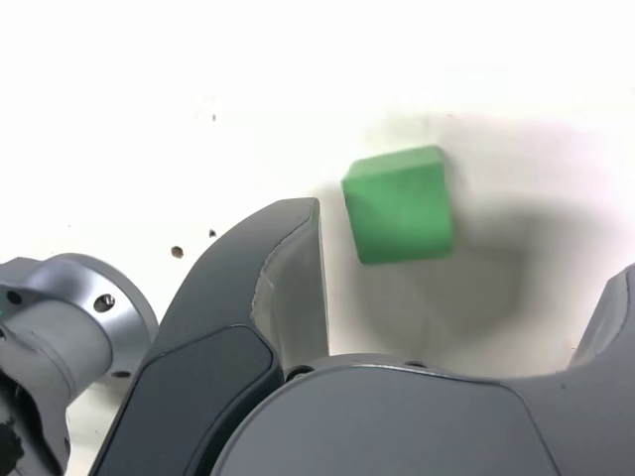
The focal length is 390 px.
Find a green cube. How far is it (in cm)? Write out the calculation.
Pixel: (400, 203)
Opposite edges: (347, 211), (450, 199)
Apparent span = sqrt((450 - 347)**2 + (211 - 199)**2) = 104 px
Actual span ~ 4.1 cm
Depth = focal length * actual span / apparent span = 390 * 4.1 / 104 = 15.4 cm
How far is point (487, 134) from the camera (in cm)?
17.4
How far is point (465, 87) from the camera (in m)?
0.168
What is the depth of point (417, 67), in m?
0.170
